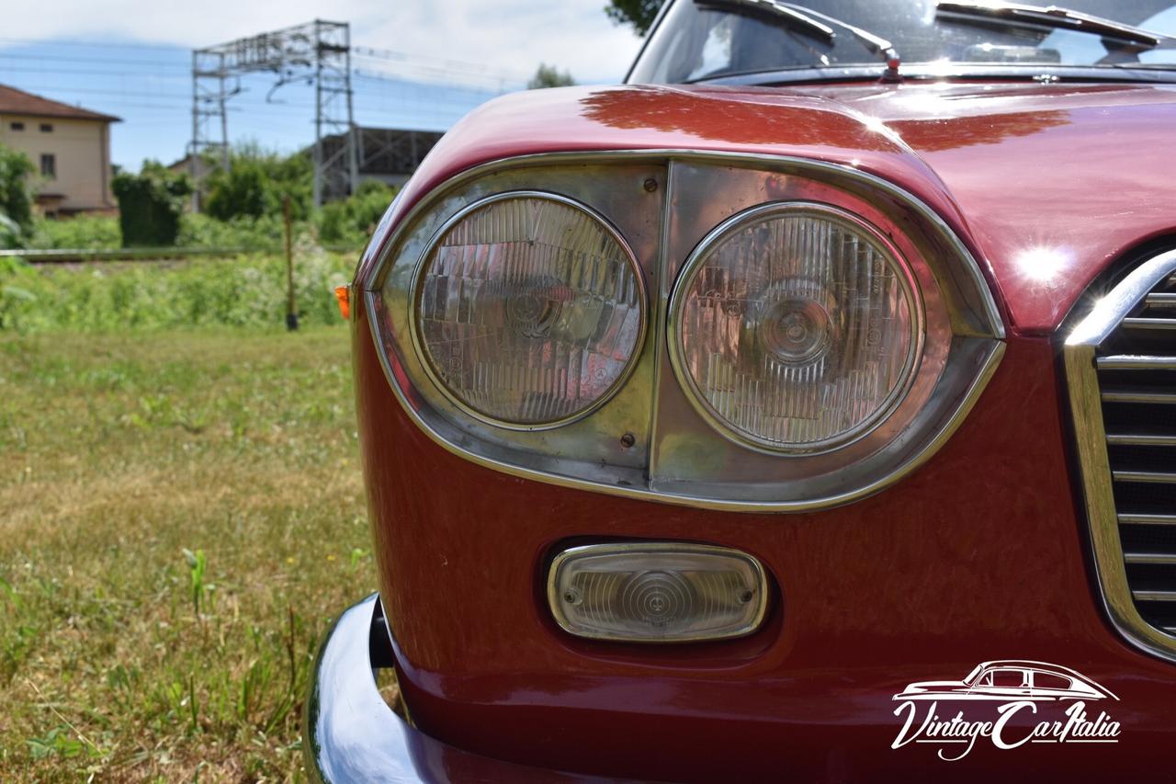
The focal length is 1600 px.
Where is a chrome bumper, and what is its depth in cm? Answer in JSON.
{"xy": [373, 725], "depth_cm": 96.2}
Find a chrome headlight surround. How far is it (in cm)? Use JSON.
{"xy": [650, 394], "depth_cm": 90.0}
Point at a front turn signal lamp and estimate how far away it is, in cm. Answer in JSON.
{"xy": [658, 592], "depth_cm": 90.7}
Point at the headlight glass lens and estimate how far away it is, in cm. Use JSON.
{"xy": [797, 327], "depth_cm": 89.6}
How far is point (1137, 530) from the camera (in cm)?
89.6
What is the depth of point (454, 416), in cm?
91.8
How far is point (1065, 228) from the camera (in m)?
0.898
